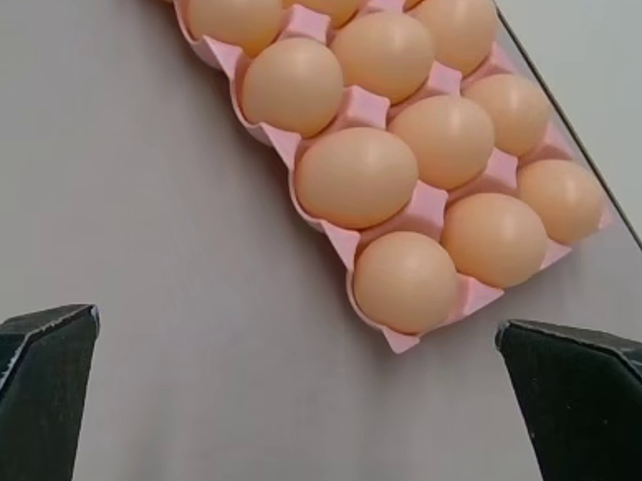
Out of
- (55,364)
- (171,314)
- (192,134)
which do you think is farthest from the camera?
(192,134)

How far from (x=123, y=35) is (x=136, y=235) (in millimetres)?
102

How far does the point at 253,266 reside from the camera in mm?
263

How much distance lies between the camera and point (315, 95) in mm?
256

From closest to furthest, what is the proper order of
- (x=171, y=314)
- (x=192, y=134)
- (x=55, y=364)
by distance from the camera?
1. (x=55, y=364)
2. (x=171, y=314)
3. (x=192, y=134)

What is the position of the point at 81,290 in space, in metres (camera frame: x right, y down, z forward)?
(-0.087, 0.018, 0.229)

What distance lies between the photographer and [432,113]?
0.904 ft

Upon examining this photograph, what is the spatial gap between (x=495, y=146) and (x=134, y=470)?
201 millimetres

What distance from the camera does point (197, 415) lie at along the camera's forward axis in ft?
0.74

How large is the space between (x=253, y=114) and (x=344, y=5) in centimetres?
7.2

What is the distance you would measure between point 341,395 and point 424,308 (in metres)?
0.05

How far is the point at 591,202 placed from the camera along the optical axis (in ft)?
0.95

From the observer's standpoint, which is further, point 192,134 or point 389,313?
point 192,134

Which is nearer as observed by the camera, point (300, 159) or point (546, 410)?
point (546, 410)

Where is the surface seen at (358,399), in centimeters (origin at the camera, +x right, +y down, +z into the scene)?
(1.4, 6.2, 25.2)

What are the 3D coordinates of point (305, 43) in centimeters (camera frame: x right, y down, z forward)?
(-0.7, -7.6, 26.1)

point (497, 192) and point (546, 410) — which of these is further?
point (497, 192)

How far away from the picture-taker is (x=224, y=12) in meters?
0.27

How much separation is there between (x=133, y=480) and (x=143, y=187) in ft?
0.38

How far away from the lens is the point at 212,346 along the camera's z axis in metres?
0.24

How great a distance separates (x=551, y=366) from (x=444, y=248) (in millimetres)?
168

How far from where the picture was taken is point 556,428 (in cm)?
9.0

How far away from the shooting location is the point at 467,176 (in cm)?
27.7
